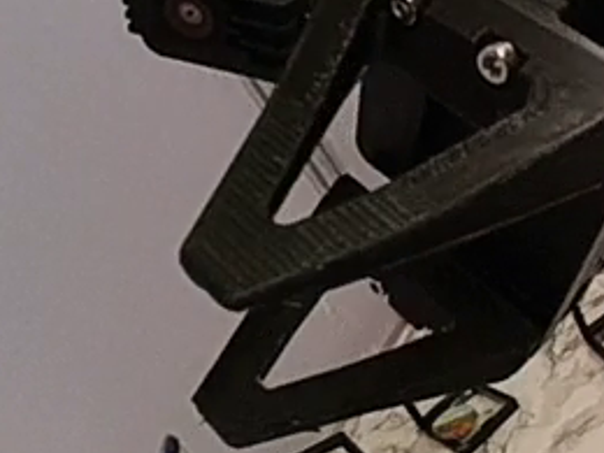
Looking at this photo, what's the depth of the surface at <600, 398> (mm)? around 617 mm
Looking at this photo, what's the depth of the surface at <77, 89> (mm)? around 715 mm
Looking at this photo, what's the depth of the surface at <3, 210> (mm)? around 635 mm
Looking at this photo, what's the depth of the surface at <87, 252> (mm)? around 683 mm
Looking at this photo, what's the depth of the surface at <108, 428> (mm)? around 656 mm
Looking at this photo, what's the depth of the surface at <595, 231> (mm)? around 154 mm
